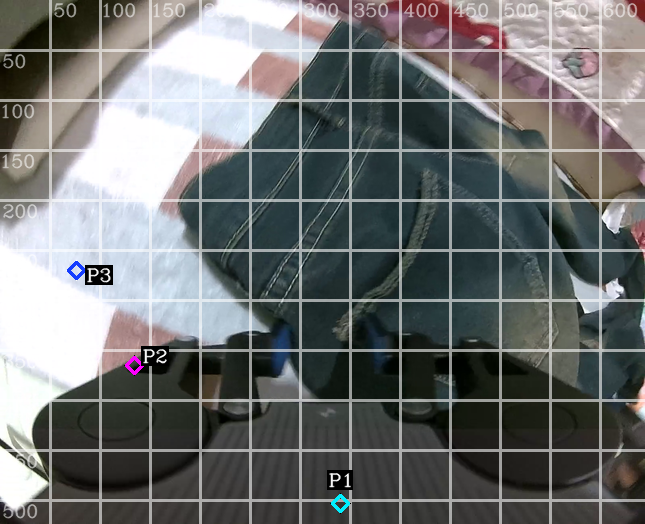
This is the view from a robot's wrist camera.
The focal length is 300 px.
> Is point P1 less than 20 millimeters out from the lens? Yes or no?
No.
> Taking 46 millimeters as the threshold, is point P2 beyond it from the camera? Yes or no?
Yes.
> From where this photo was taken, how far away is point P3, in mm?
135 millimeters.
